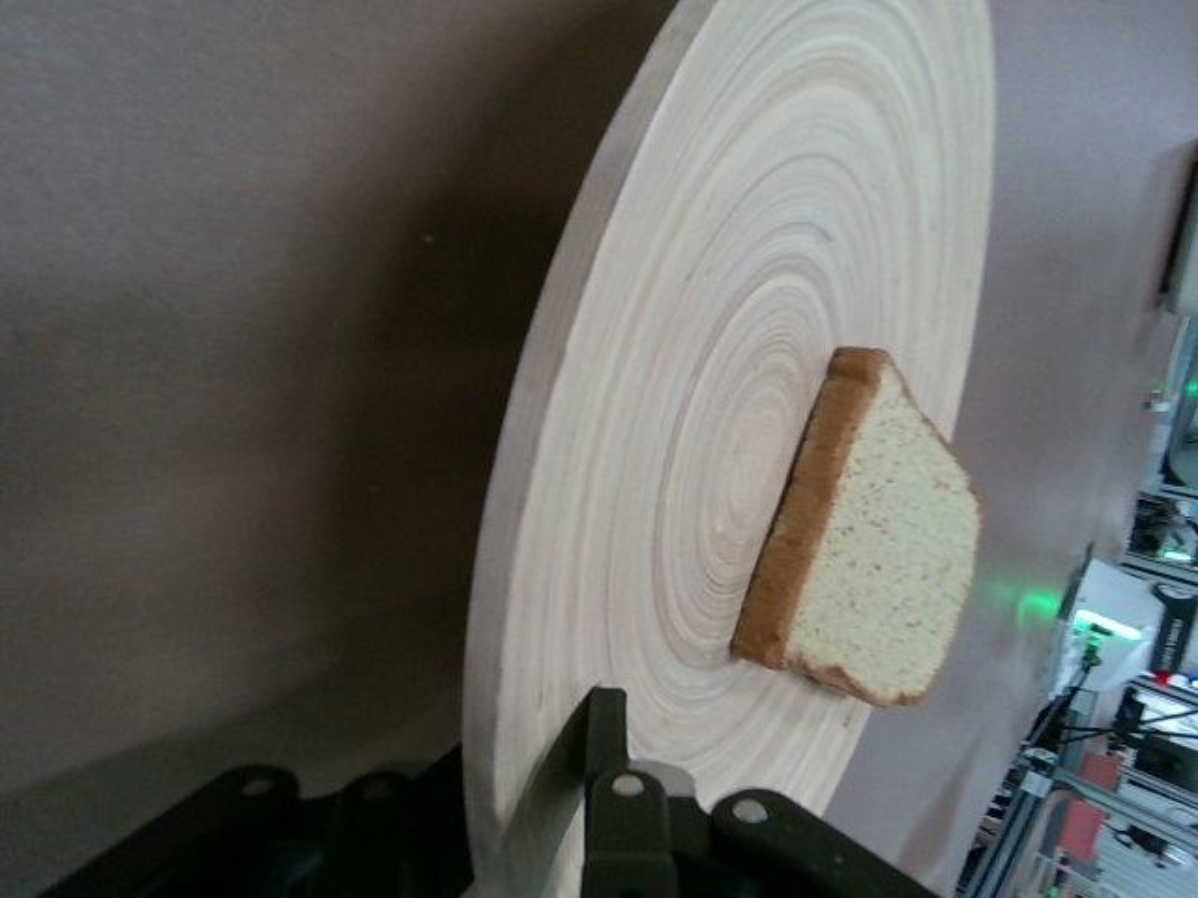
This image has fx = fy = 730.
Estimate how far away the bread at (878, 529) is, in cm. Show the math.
Real size ≈ 9.9 cm
Edge pixels: (824, 686), (920, 413)
Apparent size = √((920 − 824)² + (686 − 413)²) = 289 px
Distance = focal length × real size ÷ apparent size = 730 × 9.9 ÷ 289 = 25.0 cm
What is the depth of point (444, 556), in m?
0.17
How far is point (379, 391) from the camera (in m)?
0.15
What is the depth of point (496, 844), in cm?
11.1
